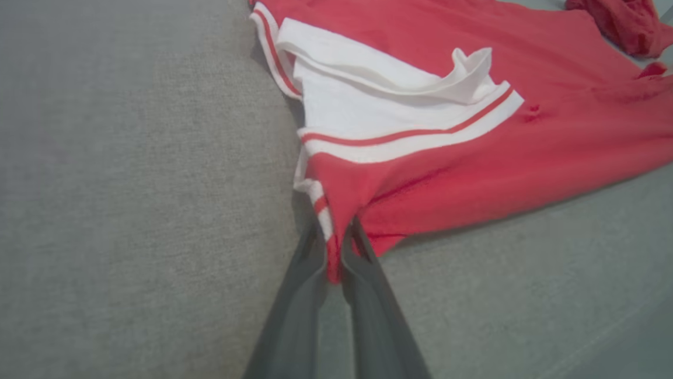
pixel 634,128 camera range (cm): 21
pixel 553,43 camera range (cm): 28
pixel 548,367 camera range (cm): 13
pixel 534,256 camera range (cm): 15
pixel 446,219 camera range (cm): 14
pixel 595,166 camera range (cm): 18
